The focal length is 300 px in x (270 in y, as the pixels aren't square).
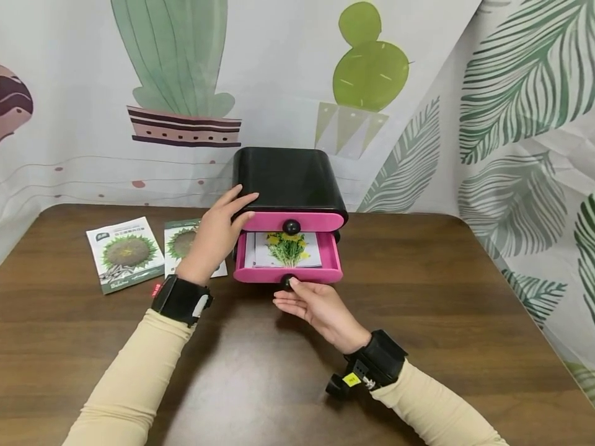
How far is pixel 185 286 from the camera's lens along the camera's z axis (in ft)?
1.191

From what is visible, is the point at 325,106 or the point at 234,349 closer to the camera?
the point at 234,349

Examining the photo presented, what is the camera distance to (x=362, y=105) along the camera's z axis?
52.6 cm

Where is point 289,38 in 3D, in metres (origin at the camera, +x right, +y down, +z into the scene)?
(-0.012, -0.293, 0.426)

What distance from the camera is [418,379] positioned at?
14.91 inches

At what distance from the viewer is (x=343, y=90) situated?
502 millimetres

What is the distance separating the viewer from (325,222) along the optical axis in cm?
49.3

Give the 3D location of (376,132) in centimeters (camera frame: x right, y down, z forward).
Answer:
(14.9, -19.2, 56.7)

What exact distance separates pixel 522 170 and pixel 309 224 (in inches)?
16.62

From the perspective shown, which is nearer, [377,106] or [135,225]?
[377,106]

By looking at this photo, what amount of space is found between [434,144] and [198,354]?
0.623 metres

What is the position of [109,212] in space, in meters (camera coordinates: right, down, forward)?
(-0.425, -0.026, 0.659)

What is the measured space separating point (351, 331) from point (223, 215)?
0.249 meters

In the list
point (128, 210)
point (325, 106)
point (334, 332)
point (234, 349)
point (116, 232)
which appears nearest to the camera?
point (334, 332)

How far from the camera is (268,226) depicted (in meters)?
0.489

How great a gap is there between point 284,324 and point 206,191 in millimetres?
358

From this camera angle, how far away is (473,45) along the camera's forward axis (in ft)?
1.501

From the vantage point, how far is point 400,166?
0.638 meters

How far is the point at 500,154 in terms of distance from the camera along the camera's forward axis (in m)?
0.593

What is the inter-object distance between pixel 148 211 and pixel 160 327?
407 millimetres

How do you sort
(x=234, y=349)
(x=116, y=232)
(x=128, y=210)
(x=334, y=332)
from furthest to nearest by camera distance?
(x=128, y=210), (x=116, y=232), (x=234, y=349), (x=334, y=332)

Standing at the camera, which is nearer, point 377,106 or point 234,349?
point 234,349

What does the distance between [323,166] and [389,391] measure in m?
0.400
